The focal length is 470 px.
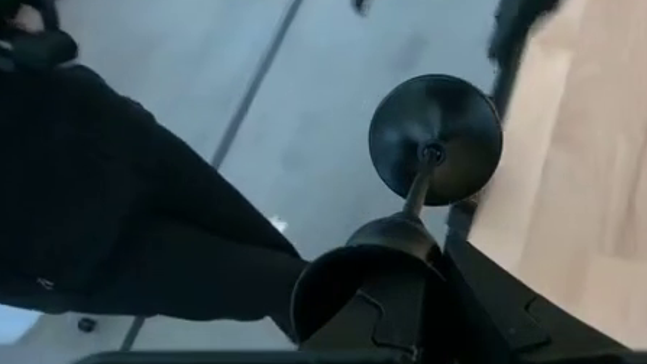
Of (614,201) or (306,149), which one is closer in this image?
(614,201)

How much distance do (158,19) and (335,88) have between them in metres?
2.082

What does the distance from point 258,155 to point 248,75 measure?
54.4cm

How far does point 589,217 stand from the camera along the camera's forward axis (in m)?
0.319

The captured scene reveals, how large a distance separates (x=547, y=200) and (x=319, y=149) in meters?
1.573

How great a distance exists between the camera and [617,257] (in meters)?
0.297

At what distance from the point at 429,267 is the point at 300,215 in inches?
67.76

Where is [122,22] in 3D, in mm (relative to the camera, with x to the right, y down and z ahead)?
(-1569, -1262, 3887)

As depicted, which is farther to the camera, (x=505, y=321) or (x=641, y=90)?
(x=641, y=90)

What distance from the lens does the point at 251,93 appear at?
93.89 inches

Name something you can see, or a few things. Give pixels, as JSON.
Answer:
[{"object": "black candle holder", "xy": [433, 142]}]

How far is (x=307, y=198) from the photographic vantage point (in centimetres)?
182.2

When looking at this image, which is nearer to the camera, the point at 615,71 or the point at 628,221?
the point at 628,221

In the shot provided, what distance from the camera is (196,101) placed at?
2.669 meters

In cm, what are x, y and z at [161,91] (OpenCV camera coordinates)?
(-97.1, -55.0, 297.8)

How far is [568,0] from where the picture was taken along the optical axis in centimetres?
40.5

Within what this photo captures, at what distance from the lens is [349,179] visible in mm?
1726

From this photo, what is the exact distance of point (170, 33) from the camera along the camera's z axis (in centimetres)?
327.6
